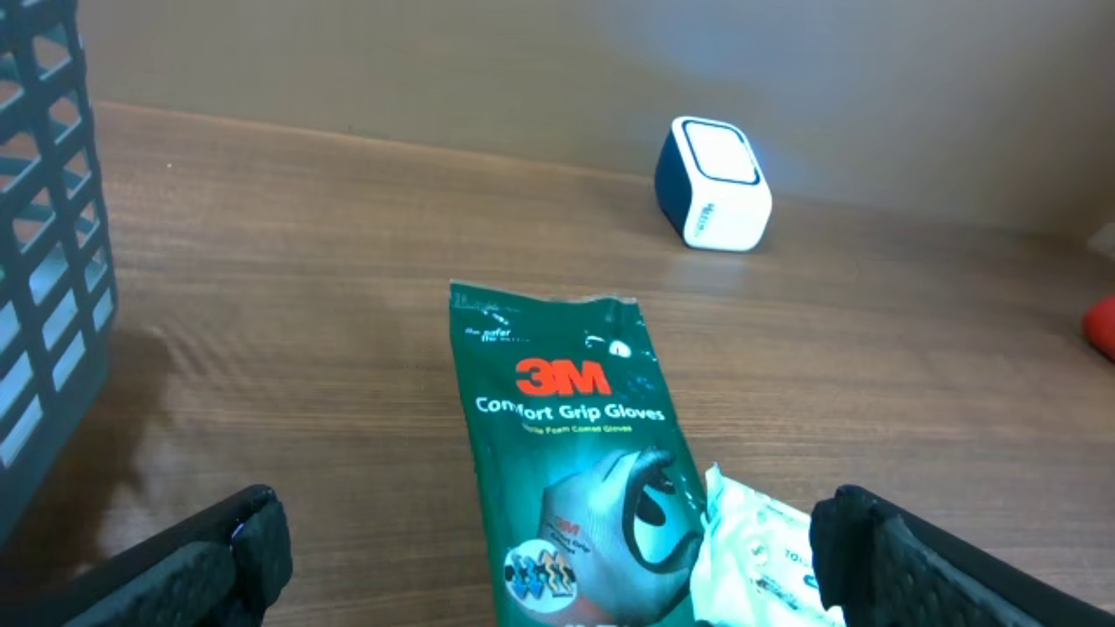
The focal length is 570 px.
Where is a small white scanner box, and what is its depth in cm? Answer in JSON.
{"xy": [709, 182], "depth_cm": 52.6}
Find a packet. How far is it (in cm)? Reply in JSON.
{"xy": [586, 471], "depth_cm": 28.7}
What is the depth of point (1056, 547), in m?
0.351
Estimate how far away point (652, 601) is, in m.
0.239
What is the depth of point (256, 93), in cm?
53.4
